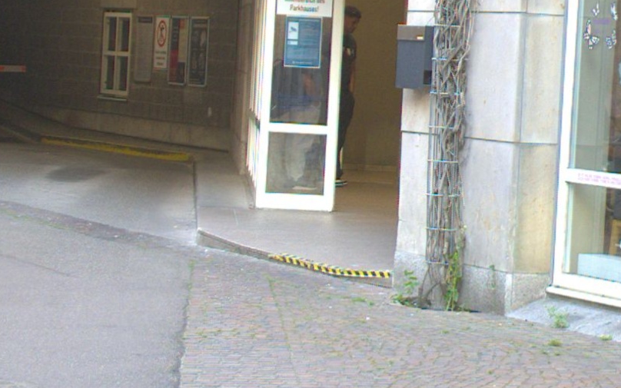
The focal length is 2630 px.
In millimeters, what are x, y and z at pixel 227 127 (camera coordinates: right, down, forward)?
(-1030, -827, 33097)

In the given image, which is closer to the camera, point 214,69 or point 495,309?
point 495,309

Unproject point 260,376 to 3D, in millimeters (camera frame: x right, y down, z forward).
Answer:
(-226, 828, 12132)

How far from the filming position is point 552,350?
13.6 metres

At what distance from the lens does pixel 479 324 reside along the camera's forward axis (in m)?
14.6

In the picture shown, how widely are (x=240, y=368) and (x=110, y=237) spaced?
759 cm

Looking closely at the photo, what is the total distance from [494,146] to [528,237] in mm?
656

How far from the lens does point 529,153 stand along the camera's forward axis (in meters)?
15.2

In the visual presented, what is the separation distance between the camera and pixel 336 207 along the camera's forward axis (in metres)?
22.0

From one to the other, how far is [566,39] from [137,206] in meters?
8.84

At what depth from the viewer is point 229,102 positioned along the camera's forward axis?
3302 centimetres

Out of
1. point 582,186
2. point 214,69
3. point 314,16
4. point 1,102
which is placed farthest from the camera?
point 1,102

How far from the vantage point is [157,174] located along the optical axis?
93.6 feet

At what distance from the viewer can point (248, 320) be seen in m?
14.6

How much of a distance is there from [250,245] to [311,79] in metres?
6.57

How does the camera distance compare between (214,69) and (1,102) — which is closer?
(214,69)

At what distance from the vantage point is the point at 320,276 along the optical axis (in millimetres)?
17287

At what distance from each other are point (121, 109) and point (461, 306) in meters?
21.4

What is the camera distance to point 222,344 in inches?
528

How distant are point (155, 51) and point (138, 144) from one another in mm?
1520

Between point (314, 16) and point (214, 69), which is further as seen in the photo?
point (214, 69)

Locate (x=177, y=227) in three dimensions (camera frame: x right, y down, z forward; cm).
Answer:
(-104, 26, 2091)

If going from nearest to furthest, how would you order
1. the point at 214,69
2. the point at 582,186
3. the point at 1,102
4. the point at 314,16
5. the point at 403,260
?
the point at 582,186, the point at 403,260, the point at 314,16, the point at 214,69, the point at 1,102
